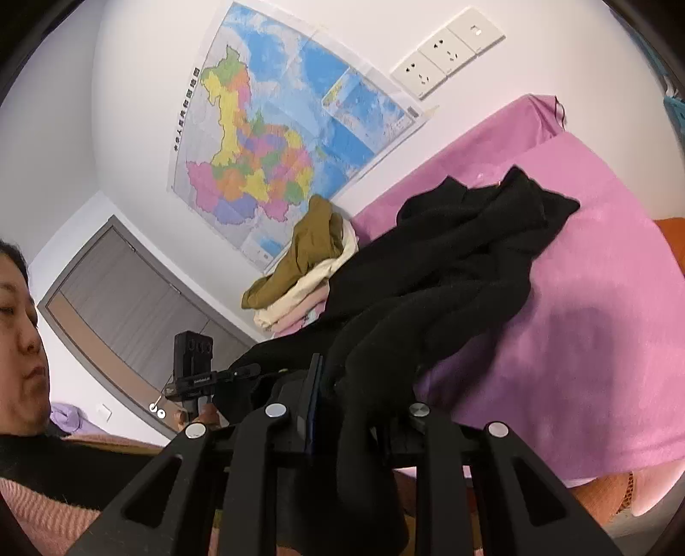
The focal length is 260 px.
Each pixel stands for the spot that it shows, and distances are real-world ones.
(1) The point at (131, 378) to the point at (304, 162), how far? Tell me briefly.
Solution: Just about 151.5 cm.
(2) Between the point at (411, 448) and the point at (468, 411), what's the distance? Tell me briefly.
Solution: Somewhere around 13.1 cm.
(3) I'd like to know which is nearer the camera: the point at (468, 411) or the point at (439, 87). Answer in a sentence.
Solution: It's the point at (468, 411).
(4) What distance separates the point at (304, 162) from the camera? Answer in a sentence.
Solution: The camera is 64.4 cm from the point at (304, 162).
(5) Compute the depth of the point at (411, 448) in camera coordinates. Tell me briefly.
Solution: Approximately 6.8 cm.
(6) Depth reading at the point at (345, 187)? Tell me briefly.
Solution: Looks like 66.3 cm.
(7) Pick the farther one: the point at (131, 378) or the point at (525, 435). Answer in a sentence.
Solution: The point at (131, 378) lies farther out.
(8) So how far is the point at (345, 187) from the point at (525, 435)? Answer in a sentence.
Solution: They're about 66.9 cm apart.
